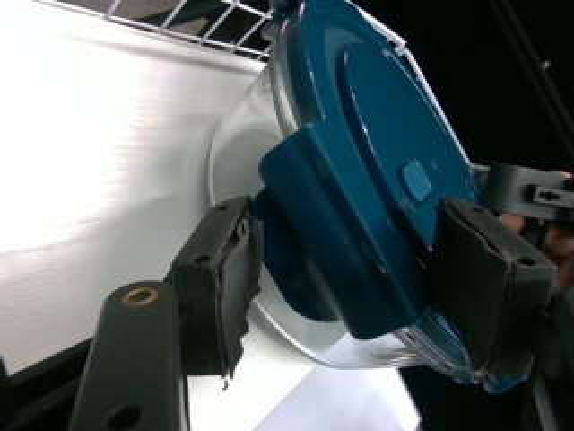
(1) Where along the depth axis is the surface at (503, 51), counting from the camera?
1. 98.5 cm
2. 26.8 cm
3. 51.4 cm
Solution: 1. 98.5 cm
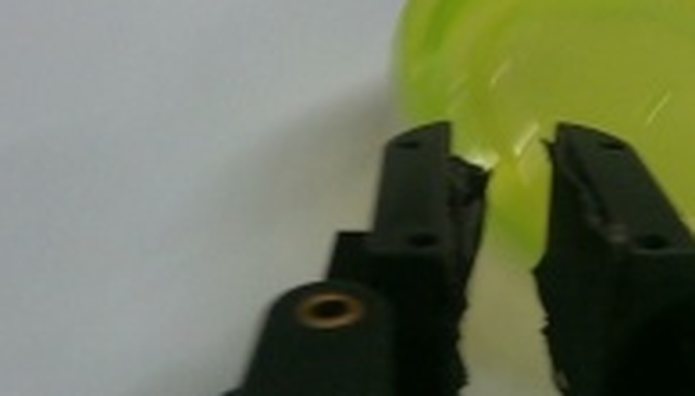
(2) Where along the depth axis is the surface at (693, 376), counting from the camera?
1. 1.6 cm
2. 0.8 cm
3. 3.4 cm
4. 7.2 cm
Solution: 4. 7.2 cm
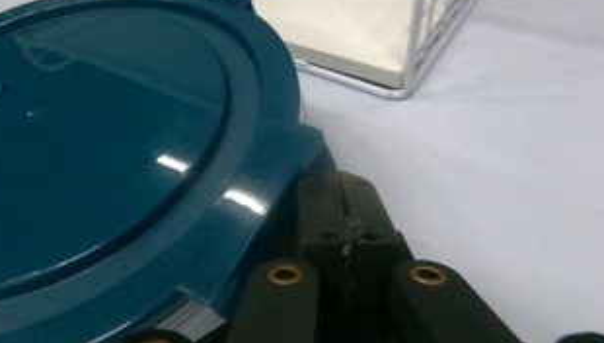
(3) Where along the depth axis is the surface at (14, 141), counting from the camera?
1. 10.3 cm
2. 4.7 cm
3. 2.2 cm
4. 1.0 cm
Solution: 1. 10.3 cm
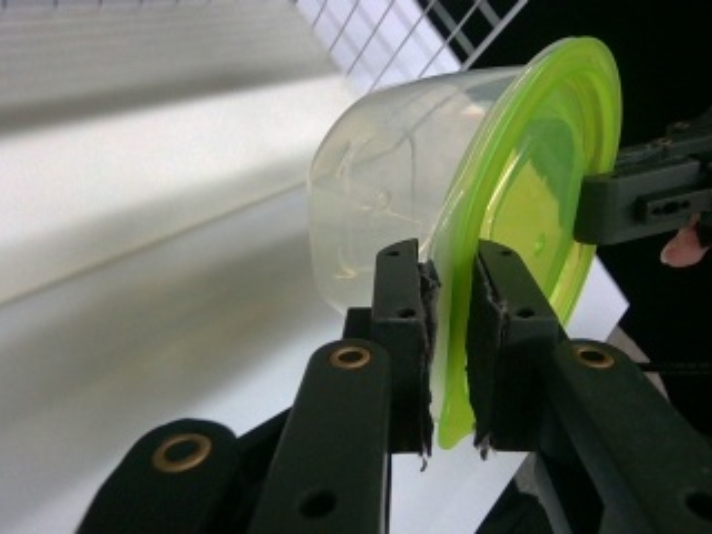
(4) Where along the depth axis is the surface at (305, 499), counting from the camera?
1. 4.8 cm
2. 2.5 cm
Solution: 1. 4.8 cm
